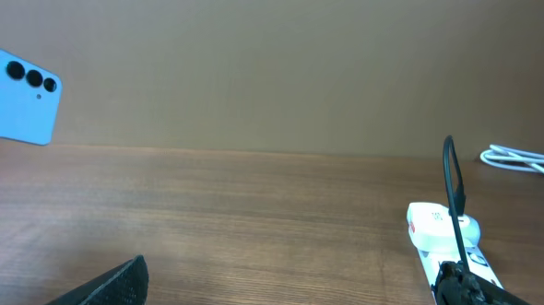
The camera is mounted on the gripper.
Relative to my fingertips, how far to the side is the phone?
Left by 22.9 centimetres.
If the hand keeps moving straight where it points, how far until the fingertips are level with the phone?
19.0 centimetres.
on the wrist cam picture how far up or down is the phone from where the fingers aim
Up by 2.8 centimetres.
